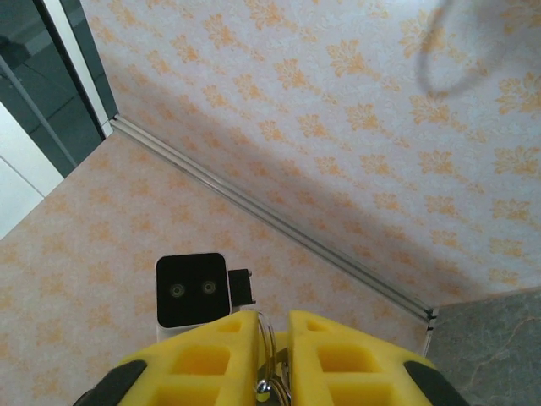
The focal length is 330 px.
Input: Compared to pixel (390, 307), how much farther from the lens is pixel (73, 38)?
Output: 107.6 cm, approximately.
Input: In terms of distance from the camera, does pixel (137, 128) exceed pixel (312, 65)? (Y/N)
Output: Y
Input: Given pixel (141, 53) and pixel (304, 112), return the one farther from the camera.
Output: Pixel (141, 53), it's more distant.
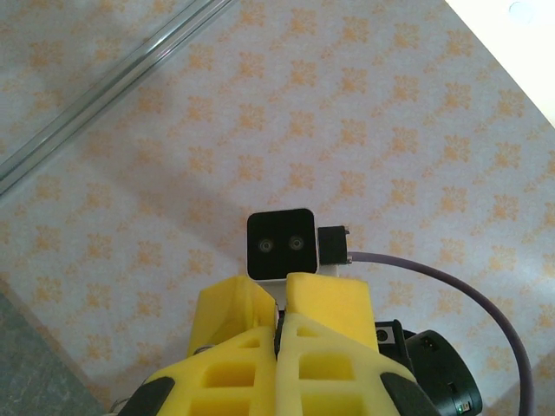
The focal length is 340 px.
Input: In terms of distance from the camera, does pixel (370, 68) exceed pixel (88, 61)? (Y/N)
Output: Y
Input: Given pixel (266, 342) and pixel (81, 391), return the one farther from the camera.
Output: Pixel (81, 391), it's more distant.
